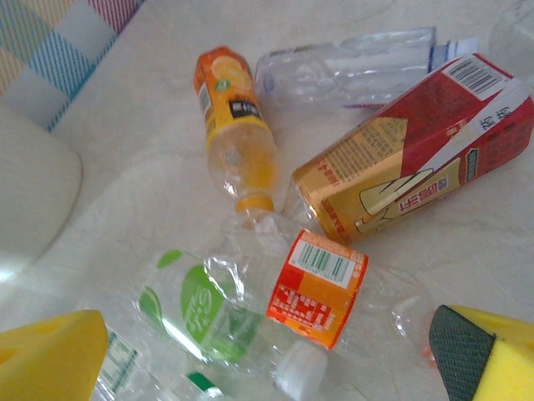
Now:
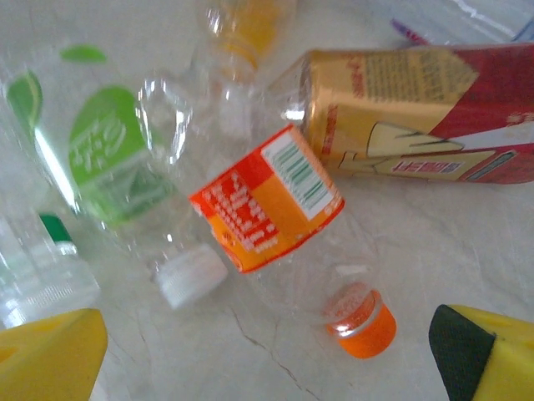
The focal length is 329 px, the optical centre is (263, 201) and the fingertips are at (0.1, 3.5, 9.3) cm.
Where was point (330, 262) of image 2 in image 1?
[383, 309]
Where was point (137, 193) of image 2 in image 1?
[234, 329]
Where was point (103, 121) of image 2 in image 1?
[196, 293]
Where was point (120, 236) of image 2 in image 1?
[239, 364]
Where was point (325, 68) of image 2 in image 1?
[306, 180]
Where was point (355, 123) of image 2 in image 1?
[345, 201]
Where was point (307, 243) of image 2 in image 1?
[355, 305]
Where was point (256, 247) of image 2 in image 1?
[324, 326]
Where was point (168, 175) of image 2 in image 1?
[246, 308]
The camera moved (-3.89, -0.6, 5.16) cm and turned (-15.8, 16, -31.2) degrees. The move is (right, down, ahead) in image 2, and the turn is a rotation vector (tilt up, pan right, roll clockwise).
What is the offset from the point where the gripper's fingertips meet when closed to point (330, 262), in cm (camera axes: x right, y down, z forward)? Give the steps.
Same point in image 1: (383, 309)
Lens distortion: small
With the camera's turn undone = (383, 309) rotated by (15.8, -16, 31.2) degrees = (244, 234)
Disparity in x = 244 − 330 = -86 px
Pixels from centre = 244 − 263 = -19 px
Depth = (focal length × move right − pixels from centre × move ahead) ÷ disparity = (329 × (-3.89) − (-19) × 5.16) ÷ (-86) = (-1279.81 − (-98.04)) ÷ (-86) = -1181.77 ÷ (-86) = 13.7 cm
Right of the camera = (x − centre x) × depth ÷ focal length = (330 − 263) × 13.7 ÷ 329 = 2.8 cm
Down from the camera = (y − centre y) × depth ÷ focal length = (262 − 201) × 13.7 ÷ 329 = 2.5 cm
Offset = (right, down, depth) − fingertips = (2.8, 2.5, 13.7) − (0.1, 3.5, 9.3) = (2.7, -1.0, 4.4) cm
Would the fingertips close on that exact spot? no
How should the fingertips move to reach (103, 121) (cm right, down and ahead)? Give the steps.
Same point in image 1: (196, 293)
Lens distortion: small
With the camera's turn undone = (196, 293) rotated by (15.8, -16, 31.2) degrees = (80, 131)
Disparity in x = 80 − 103 = -23 px
Pixels from centre = 80 − 263 = -183 px
Depth = (focal length × move right − pixels from centre × move ahead) ÷ disparity = (329 × (-3.89) − (-183) × 5.16) ÷ (-23) = (-1279.81 − (-944.28)) ÷ (-23) = -335.53 ÷ (-23) = 14.6 cm
Right of the camera = (x − centre x) × depth ÷ focal length = (103 − 263) × 14.6 ÷ 329 = -7.1 cm
Down from the camera = (y − centre y) × depth ÷ focal length = (121 − 201) × 14.6 ÷ 329 = -3.6 cm
Offset = (right, down, depth) − fingertips = (-7.1, -3.6, 14.6) − (0.1, 3.5, 9.3) = (-7.2, -7.1, 5.3) cm
Would the fingertips close on that exact spot? no
